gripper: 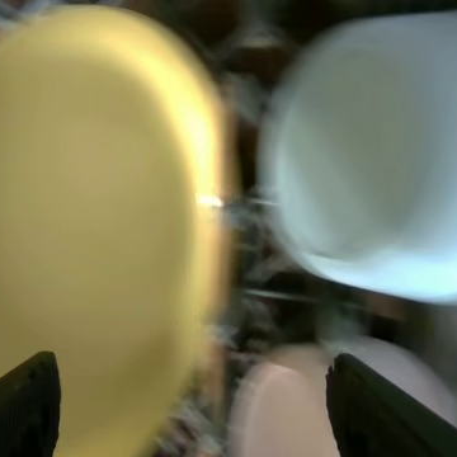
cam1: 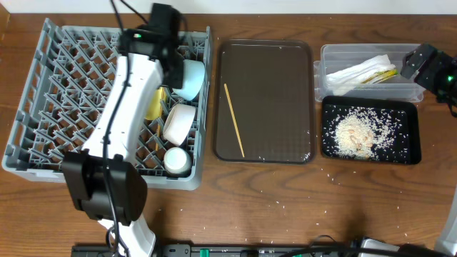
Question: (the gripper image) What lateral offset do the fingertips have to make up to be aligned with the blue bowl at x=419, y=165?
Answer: 7.4 centimetres right

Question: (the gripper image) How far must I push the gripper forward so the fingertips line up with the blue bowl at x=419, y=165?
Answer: 5.8 centimetres

